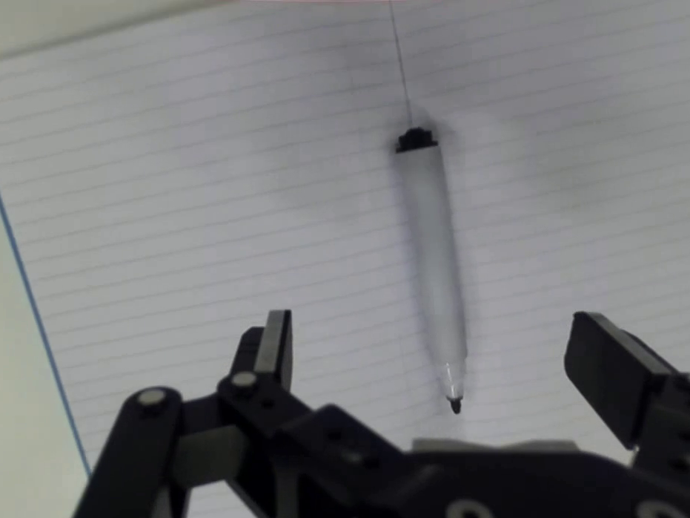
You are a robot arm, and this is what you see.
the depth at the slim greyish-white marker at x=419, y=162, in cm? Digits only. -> 20.8
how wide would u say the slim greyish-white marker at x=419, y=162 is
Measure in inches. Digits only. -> 0.7
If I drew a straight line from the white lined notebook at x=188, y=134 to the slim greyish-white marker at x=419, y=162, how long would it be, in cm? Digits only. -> 9.5
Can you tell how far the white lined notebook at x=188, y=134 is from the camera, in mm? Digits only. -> 208
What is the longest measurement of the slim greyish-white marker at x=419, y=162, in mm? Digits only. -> 123
